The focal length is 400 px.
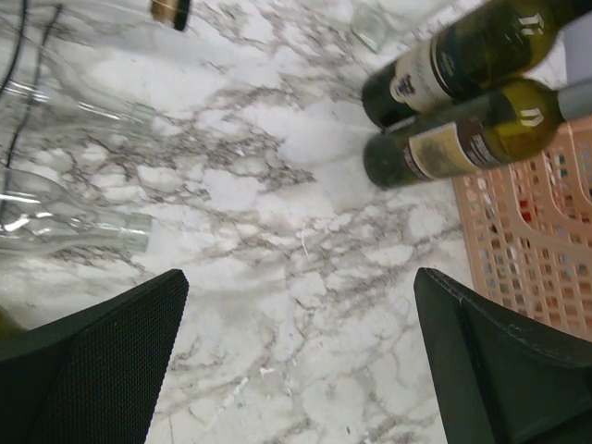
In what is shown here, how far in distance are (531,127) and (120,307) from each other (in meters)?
0.330

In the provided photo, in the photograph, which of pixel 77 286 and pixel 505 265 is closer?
pixel 77 286

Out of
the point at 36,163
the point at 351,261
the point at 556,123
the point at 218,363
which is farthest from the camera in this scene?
the point at 351,261

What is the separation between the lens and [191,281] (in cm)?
38.1

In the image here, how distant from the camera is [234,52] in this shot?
418 millimetres

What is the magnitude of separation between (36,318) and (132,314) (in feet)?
0.899

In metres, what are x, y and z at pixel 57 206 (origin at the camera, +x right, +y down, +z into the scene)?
(-0.194, -0.012, 0.336)

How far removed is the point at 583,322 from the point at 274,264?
1.182ft

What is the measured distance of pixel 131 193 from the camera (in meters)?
0.363

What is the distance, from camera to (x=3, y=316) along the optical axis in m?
0.273

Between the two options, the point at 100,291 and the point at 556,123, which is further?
the point at 100,291

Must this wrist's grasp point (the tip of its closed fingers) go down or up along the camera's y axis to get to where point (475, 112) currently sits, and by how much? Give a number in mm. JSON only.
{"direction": "up", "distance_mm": 115}

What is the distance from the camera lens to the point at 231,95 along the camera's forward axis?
41.3cm

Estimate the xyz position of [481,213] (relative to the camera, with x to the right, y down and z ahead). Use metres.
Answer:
(0.251, -0.012, 0.526)

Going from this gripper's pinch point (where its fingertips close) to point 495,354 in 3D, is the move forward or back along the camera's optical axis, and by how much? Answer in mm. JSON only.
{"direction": "back", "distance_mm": 67}

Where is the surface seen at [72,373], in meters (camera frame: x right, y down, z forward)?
(-0.045, 0.030, 0.082)

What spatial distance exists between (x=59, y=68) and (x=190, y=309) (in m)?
0.234

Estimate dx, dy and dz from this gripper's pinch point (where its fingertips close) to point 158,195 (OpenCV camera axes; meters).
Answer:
(-0.126, -0.045, 0.224)

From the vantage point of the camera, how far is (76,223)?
34.1cm

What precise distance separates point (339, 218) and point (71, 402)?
39.3 cm

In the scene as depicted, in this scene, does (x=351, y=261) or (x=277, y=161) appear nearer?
(x=277, y=161)

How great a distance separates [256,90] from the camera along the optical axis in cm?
42.7

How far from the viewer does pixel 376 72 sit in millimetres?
475

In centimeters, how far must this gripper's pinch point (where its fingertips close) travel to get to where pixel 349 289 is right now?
32.3

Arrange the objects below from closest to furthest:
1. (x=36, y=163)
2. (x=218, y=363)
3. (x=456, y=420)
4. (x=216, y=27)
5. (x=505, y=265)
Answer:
(x=456, y=420) → (x=36, y=163) → (x=218, y=363) → (x=216, y=27) → (x=505, y=265)

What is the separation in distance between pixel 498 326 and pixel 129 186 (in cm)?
34.1

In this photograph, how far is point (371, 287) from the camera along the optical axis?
47.5 cm
